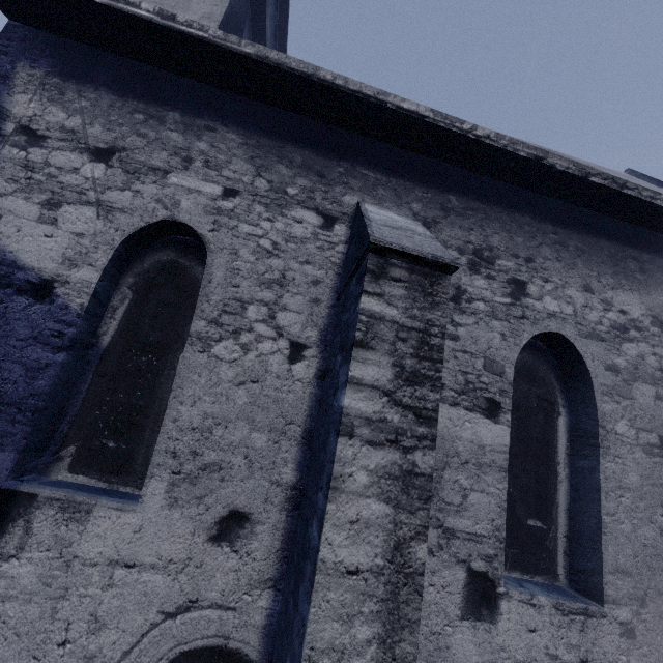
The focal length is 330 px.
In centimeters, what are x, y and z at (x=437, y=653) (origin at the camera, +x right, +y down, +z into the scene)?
(92, 278, 286)

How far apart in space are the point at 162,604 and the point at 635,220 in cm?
672

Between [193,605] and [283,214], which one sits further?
[283,214]

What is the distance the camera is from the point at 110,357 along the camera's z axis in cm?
328

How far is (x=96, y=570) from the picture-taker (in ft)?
8.50

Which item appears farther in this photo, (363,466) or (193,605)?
(193,605)

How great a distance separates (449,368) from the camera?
11.6 feet

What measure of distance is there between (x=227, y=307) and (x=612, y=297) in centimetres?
462

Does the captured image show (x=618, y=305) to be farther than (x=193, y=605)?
Yes

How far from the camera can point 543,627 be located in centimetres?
306

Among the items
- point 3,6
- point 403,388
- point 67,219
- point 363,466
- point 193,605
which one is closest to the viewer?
point 363,466

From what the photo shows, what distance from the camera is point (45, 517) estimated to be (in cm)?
262

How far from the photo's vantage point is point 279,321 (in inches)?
131

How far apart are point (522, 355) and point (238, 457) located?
11.6 ft

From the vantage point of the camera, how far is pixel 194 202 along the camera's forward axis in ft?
11.4

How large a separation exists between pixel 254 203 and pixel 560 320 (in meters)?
3.78

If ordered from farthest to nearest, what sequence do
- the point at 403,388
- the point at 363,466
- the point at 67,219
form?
the point at 67,219 → the point at 403,388 → the point at 363,466

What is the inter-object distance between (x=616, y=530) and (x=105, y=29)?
736 centimetres

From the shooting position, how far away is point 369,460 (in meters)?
1.98

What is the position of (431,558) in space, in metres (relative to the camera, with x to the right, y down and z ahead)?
(0.92, 2.08, 3.04)

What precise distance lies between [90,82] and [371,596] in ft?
17.5

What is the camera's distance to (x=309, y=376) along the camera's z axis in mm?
3244

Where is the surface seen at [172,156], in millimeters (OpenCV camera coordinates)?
(-1706, -1873, 3557)
